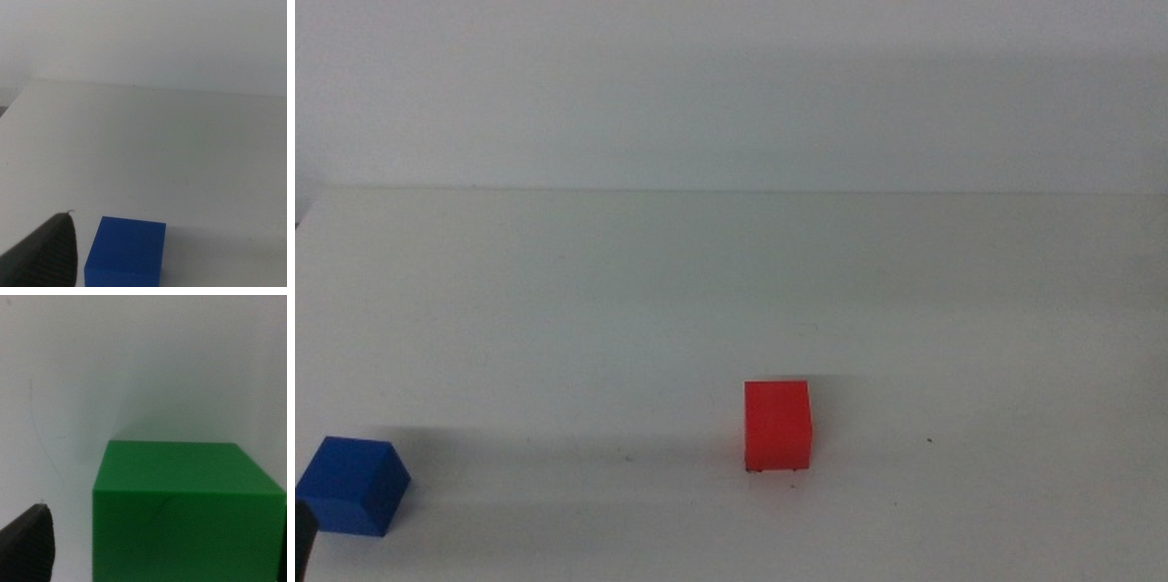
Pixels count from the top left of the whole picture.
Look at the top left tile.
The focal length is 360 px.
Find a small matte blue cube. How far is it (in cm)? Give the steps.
Pixel: (127, 251)
Endpoints: (90, 251), (161, 258)
Span in pixels = √((161 - 90)² + (258 - 251)²) = 71 px
Physical span ≈ 5.1 cm
Depth = focal length × physical span / span in pixels = 360 × 5.1 / 71 = 25.9 cm
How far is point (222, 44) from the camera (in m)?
0.584
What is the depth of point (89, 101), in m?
0.563
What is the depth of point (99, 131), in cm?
48.8
